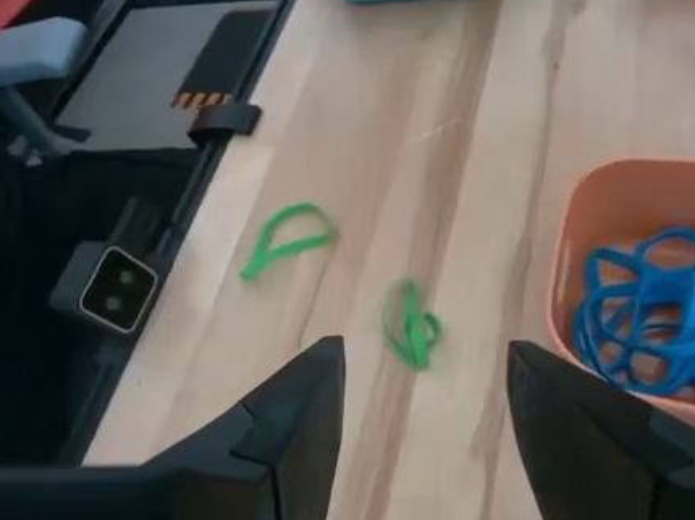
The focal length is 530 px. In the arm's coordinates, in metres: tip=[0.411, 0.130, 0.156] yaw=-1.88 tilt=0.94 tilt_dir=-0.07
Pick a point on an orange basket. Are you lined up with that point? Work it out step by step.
Orange basket: pixel (640, 196)
Where the gripper would land if it went straight down: (510, 480)
Error right in the image ≈ 0.078 m
Error up in the image ≈ 0.114 m
Image right, in the arm's axes = (cos(yaw), sin(yaw)) = (cos(-1.88), sin(-1.88)) = (-0.304, -0.953)
Image up, in the arm's axes = (-sin(yaw), cos(yaw)) = (0.953, -0.304)
Move = error right × image right + error up × image up = 0.078 × (-0.304, -0.953) + 0.114 × (0.953, -0.304) = (0.085, -0.109) m
New position = tip + move = (0.411, 0.130) + (0.085, -0.109) = (0.496, 0.021) m
Distance to move = √(0.085² + (-0.109)²) = 0.138 m
Lined up (within 0.02 m)? 0.138 ≥ 0.02, so no
